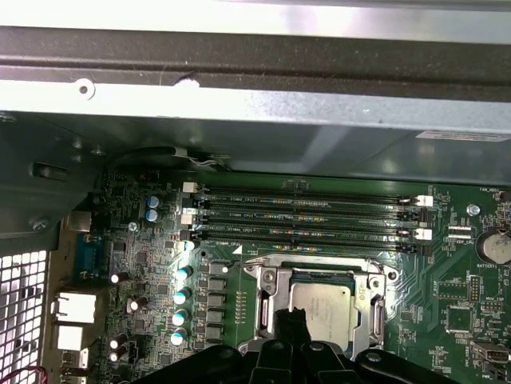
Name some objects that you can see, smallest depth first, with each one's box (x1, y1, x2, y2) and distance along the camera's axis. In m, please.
1. black cable: [106, 146, 231, 171], 0.160 m
2. metal CPU socket: [244, 254, 398, 359], 0.201 m
3. cylindrical capacitor: [109, 345, 128, 362], 0.201 m
4. cylindrical capacitor: [172, 309, 188, 326], 0.204 m
5. cylindrical capacitor: [173, 287, 191, 305], 0.204 m
6. cylindrical capacitor: [170, 328, 187, 346], 0.205 m
7. cylindrical capacitor: [130, 297, 149, 311], 0.206 m
8. cylindrical capacitor: [175, 266, 193, 282], 0.206 m
9. cylindrical capacitor: [109, 334, 128, 350], 0.206 m
10. cylindrical capacitor: [184, 241, 196, 251], 0.206 m
11. cylindrical capacitor: [110, 271, 129, 284], 0.208 m
12. green motherboard: [75, 168, 511, 383], 0.208 m
13. cylindrical capacitor: [145, 209, 160, 222], 0.209 m
14. cylindrical capacitor: [146, 195, 162, 209], 0.209 m
15. black square chip: [160, 354, 171, 366], 0.212 m
16. black square chip: [157, 285, 168, 294], 0.213 m
17. black square chip: [136, 252, 147, 263], 0.215 m
18. black square chip: [113, 242, 126, 252], 0.215 m

